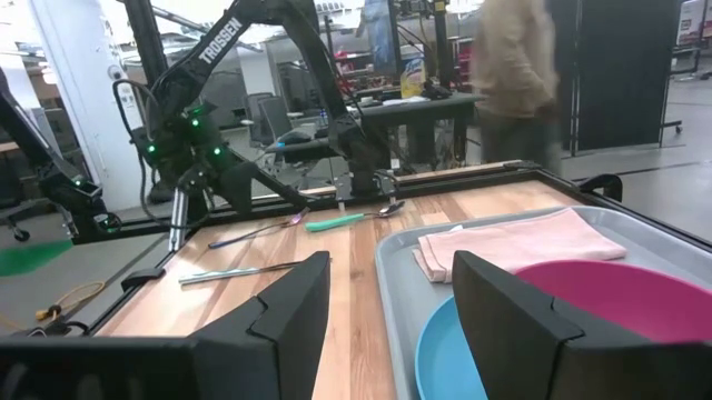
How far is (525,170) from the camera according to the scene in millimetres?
764

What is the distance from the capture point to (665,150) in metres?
3.185

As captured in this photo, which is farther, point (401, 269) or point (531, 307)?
point (401, 269)

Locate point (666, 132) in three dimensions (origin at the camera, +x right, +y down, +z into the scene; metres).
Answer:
(3.051, -0.677, 3.511)

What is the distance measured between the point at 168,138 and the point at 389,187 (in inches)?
16.78

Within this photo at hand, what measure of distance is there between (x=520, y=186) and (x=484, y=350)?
0.711m

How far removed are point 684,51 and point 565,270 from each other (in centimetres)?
586.6

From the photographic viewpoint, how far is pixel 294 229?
69.8 centimetres

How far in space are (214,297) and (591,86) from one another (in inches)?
149.41

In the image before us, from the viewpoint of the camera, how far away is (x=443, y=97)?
139.4 cm

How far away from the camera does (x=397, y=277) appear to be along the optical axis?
0.474m

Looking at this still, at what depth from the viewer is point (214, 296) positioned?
49.8 centimetres

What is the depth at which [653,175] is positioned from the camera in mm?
2673

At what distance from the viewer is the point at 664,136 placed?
345.0 centimetres

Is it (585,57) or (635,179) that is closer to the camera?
(635,179)

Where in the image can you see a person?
(515, 61)

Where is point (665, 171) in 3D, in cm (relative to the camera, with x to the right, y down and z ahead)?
(234.9, -22.7, 271.2)

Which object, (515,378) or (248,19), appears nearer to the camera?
(515,378)
